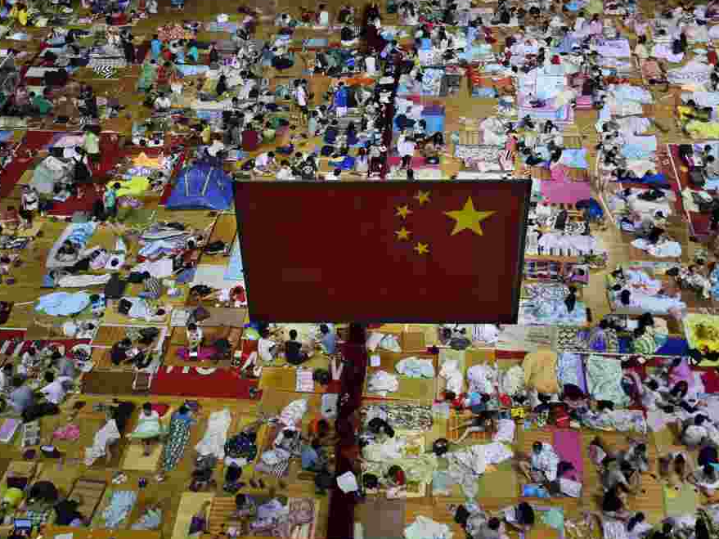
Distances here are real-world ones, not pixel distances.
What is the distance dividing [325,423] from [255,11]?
1793 centimetres

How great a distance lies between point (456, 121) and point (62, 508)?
14798mm

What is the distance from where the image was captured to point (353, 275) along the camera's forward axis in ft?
46.7

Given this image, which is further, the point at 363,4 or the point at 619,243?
the point at 363,4

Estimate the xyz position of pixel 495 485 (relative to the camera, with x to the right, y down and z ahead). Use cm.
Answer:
(252, 401, 1523)

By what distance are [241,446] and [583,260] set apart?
9.10 metres

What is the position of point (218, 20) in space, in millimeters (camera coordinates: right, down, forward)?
(-4906, -8698, 28445)

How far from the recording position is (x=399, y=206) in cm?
1357

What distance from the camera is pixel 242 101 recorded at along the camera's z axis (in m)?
24.5

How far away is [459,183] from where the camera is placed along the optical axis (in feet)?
43.7

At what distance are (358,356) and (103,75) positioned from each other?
1461 centimetres

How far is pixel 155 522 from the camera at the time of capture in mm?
14793

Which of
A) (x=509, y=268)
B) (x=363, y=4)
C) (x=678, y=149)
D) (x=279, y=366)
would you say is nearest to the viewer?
(x=509, y=268)

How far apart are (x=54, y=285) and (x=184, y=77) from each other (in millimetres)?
9271

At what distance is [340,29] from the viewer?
2783cm

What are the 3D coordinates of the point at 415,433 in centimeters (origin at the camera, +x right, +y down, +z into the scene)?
(111, 322, 1609)

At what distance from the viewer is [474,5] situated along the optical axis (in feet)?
93.8

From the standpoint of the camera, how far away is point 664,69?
83.5ft

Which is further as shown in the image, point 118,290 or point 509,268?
point 118,290

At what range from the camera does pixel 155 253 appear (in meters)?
19.9

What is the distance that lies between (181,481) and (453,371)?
587cm

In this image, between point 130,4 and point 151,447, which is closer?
point 151,447

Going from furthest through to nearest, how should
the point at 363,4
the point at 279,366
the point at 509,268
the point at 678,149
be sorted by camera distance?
the point at 363,4
the point at 678,149
the point at 279,366
the point at 509,268
